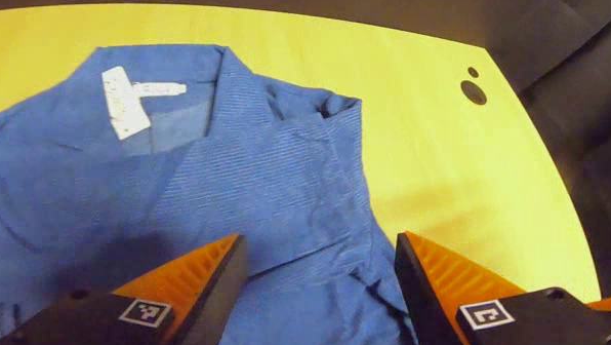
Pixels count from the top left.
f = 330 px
Quick one: depth of the surface at x=206, y=320? A rough figure will do. Reply in plain English.
The depth is 10 centimetres.

please estimate depth for the surface at x=521, y=302
A rough figure will do. Reply in plain English.
Estimated at 8 centimetres.

Range to the surface at x=91, y=271? A rough figure will do. Reply in plain English.
The camera is 20 centimetres from the surface at x=91, y=271.

Tell me the distance between the camera and the surface at x=158, y=277. A rough figure will do. Reply in plain English.
It's about 11 centimetres away.

Using depth, how far is the surface at x=91, y=271 from the surface at x=206, y=320? A rough figure will do. Reply in plain English.
That's roughly 17 centimetres.

camera to the surface at x=208, y=331 longer than camera to the surface at x=159, y=333?
yes

